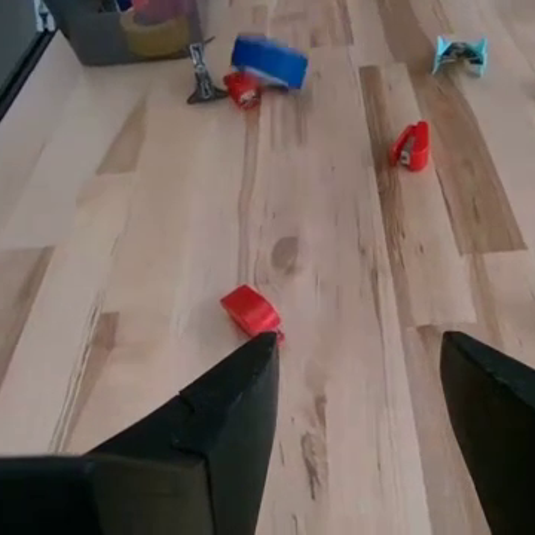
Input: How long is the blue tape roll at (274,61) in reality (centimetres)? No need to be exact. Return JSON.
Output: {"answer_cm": 6}
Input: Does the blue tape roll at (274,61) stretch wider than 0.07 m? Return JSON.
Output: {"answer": false}
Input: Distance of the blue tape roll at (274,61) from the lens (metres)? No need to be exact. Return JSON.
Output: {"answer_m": 0.40}
